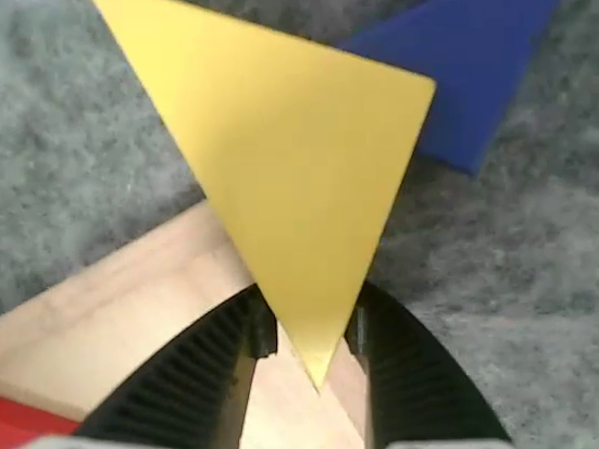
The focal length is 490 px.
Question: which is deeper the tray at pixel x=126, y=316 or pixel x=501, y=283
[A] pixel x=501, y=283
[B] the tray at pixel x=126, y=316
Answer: B

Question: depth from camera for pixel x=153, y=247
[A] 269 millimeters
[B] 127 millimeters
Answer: B

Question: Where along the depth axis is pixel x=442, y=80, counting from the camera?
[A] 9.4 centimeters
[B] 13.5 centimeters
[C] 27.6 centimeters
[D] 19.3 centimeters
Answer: A

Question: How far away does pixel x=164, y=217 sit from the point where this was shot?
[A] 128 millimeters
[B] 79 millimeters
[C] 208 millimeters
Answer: A

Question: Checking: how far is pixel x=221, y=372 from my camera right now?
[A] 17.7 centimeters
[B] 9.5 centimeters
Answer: B

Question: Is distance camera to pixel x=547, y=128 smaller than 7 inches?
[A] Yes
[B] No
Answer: A

